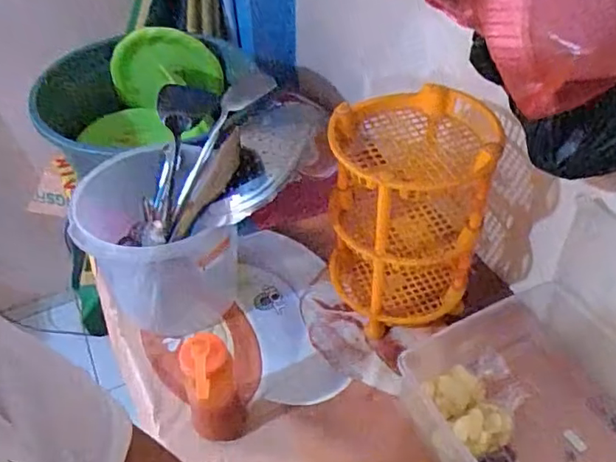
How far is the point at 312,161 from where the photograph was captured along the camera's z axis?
1.18 metres

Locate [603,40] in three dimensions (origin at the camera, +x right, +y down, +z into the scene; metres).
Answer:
(0.256, -0.165, 0.492)

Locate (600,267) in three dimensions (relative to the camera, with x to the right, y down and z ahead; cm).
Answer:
(40.0, 5.0, 77.2)

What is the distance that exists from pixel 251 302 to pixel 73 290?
2.796 feet

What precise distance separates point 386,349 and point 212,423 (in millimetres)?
296

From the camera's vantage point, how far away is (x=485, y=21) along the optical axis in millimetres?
566

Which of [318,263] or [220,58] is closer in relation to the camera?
[318,263]

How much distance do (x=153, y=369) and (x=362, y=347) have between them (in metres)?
0.34

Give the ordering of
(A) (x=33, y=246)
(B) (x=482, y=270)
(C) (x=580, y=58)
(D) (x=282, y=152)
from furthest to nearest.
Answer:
(A) (x=33, y=246)
(B) (x=482, y=270)
(D) (x=282, y=152)
(C) (x=580, y=58)

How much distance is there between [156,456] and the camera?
44.5 cm

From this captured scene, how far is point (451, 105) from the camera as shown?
81.5 cm

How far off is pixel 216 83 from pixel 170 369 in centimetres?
59.7

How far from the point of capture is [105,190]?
930 mm

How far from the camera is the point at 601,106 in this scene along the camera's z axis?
0.60 m

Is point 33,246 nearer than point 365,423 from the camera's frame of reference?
No

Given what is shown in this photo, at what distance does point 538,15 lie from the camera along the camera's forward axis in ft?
1.66

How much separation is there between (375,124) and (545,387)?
0.47 m

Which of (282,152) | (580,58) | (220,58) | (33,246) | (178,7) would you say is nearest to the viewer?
(580,58)

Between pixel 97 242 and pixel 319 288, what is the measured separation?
0.38m

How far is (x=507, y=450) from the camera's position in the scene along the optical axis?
0.77 metres

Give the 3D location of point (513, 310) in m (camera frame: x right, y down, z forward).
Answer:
(0.328, 0.126, 0.898)

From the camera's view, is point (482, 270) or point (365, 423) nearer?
point (365, 423)

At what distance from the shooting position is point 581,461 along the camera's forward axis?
0.77 meters
